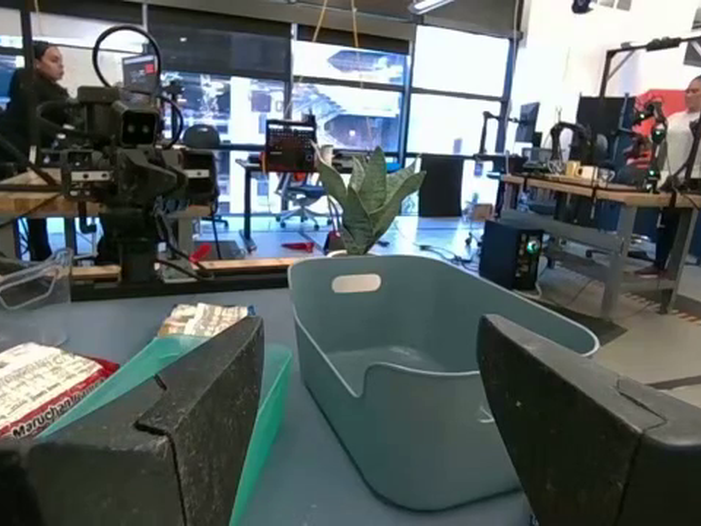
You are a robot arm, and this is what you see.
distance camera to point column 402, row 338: 56.2 centimeters
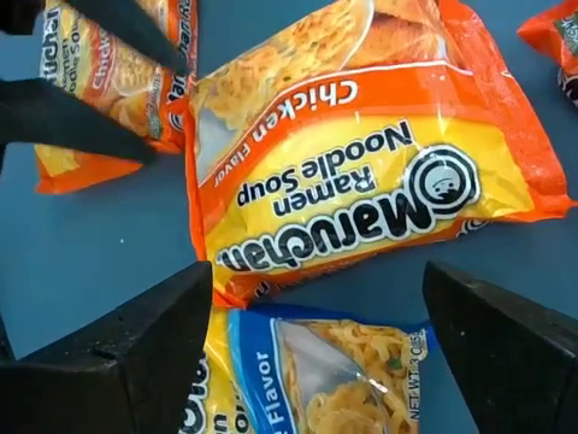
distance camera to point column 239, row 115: 16.9 centimeters
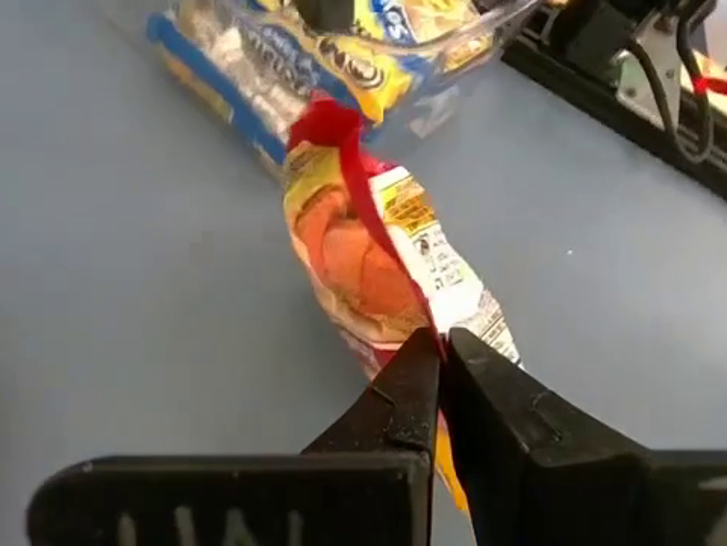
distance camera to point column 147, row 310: 20.5 centimeters
